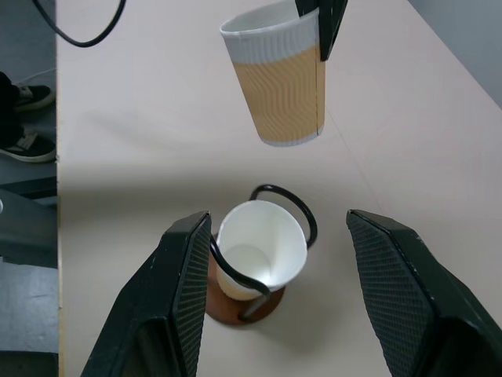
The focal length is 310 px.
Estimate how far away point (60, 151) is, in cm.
39.4
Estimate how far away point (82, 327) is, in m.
0.300
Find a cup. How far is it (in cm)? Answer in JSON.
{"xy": [272, 43], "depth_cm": 18.8}
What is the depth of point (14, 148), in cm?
113.7
